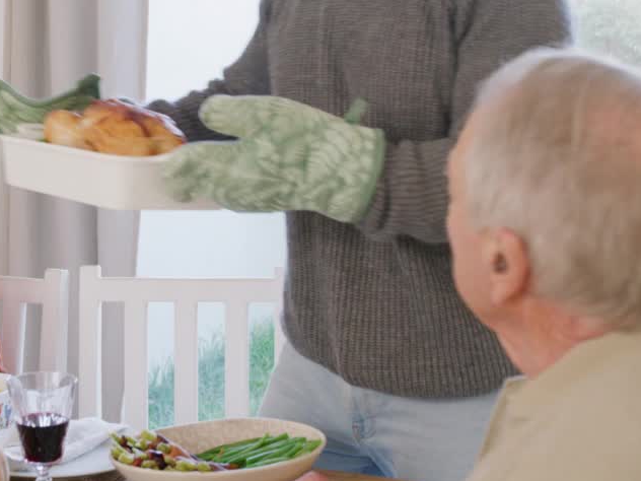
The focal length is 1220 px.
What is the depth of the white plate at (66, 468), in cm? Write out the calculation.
Edge pixels: (10, 474), (110, 455)
Actual size ≈ 13.1 cm
Size in pixels = √((110 - 10)² + (474 - 455)²) = 102 px
Distance = focal length × actual size / size in pixels = 1220 × 13.1 / 102 = 156.7 cm
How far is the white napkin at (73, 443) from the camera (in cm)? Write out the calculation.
Edge pixels: (0, 443), (123, 426)
Actual size ≈ 17.0 cm
Size in pixels = √((123 - 0)² + (443 - 426)²) = 124 px
Distance = focal length × actual size / size in pixels = 1220 × 17.0 / 124 = 167.3 cm
